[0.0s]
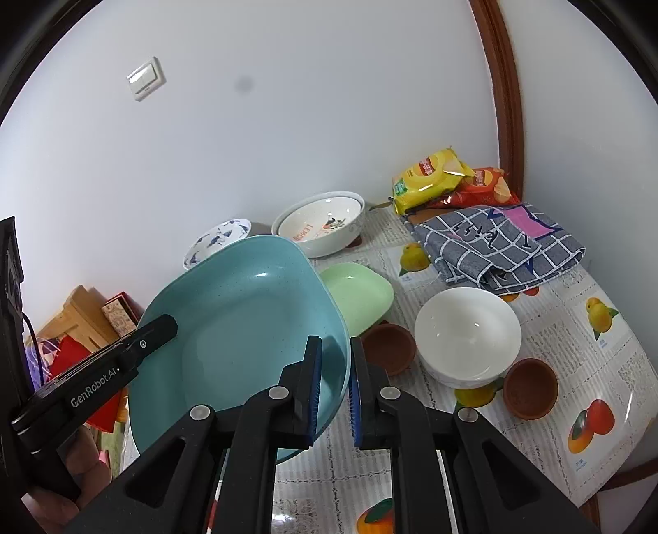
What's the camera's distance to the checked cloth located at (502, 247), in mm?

344 millimetres.

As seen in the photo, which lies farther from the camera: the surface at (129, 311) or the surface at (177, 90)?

The surface at (129, 311).

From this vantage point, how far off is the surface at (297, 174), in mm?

542 millimetres.

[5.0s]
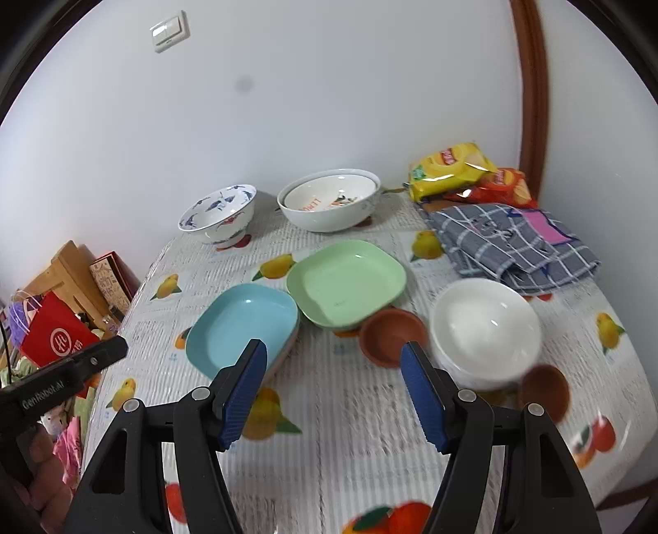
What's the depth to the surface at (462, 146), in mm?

409 millimetres.

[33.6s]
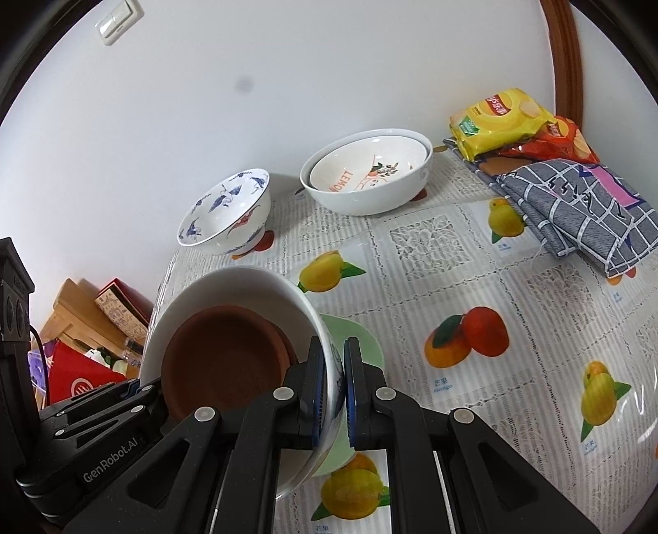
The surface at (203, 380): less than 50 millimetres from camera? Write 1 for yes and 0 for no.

0

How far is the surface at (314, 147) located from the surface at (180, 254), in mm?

356 millimetres.

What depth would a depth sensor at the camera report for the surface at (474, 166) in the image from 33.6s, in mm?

336 millimetres.

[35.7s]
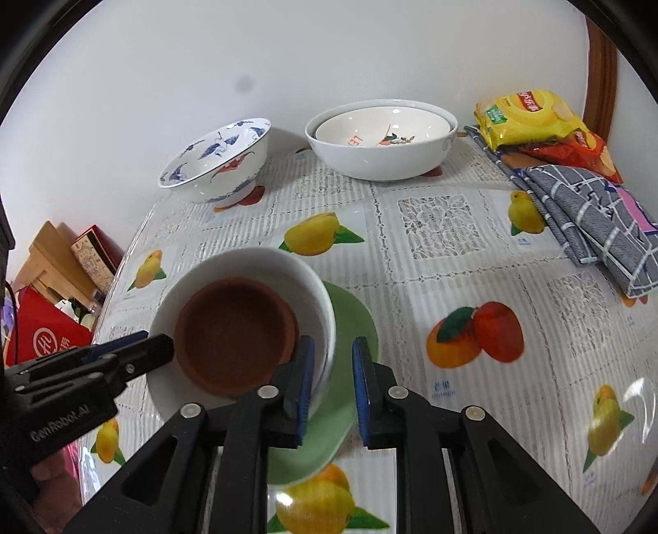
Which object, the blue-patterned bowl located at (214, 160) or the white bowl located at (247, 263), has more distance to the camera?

The blue-patterned bowl.

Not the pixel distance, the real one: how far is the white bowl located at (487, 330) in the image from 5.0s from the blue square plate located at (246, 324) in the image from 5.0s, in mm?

298 millimetres.

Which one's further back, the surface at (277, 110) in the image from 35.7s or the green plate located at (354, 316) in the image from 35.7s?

The surface at (277, 110) in the image from 35.7s.

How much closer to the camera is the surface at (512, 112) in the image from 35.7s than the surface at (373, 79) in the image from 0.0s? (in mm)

173 millimetres.

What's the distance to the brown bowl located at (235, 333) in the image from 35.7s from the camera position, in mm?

133 millimetres.

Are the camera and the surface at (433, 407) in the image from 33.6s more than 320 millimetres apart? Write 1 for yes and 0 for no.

0

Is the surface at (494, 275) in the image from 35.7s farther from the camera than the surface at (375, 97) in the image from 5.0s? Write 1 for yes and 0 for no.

0

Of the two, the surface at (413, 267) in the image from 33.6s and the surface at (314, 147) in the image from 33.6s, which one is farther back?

The surface at (314, 147) in the image from 33.6s.

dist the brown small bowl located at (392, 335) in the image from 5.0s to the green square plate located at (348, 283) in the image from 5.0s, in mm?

111 millimetres.

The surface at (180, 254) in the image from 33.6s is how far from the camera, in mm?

478 millimetres.

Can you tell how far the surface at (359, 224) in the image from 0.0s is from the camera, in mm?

454 millimetres.

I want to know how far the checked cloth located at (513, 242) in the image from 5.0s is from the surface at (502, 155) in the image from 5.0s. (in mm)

351 millimetres.

